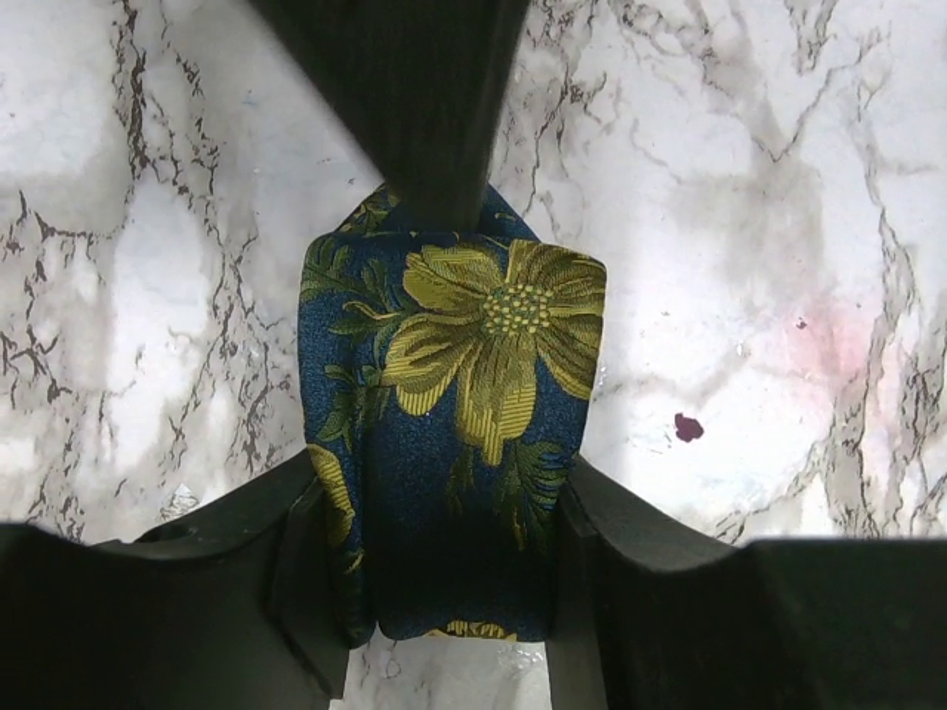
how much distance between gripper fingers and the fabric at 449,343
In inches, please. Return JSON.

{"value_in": 2.2}

